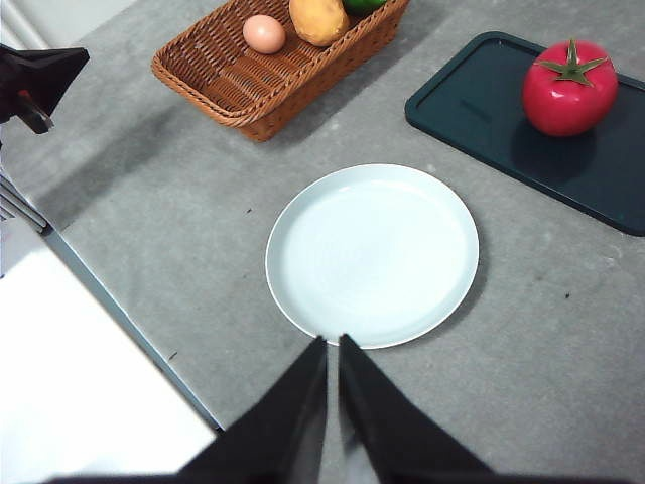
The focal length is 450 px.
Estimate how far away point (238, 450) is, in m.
0.072
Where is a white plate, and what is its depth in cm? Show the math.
Position in the image: (373, 251)
Edge pixels: (266, 256), (478, 256)
Apparent size = 478 - 266 = 212 px
Physical size: about 18.3 cm
Depth = focal length * physical size / apparent size = 450 * 18.3 / 212 = 38.8 cm
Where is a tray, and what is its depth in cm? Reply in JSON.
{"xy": [592, 170], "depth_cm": 40.4}
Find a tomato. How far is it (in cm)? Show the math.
Position in the image: (569, 90)
Edge pixels: (549, 48), (588, 128)
Apparent size = sqrt((588 - 549)^2 + (128 - 48)^2) = 89 px
Physical size: about 7.8 cm
Depth = focal length * physical size / apparent size = 450 * 7.8 / 89 = 39.4 cm
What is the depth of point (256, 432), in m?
0.076
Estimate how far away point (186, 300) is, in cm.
42.2
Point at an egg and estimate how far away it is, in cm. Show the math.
Position in the image: (263, 32)
Edge pixels: (243, 34), (285, 34)
Apparent size = 285 - 243 = 42 px
Physical size: about 5.2 cm
Depth = focal length * physical size / apparent size = 450 * 5.2 / 42 = 55.7 cm
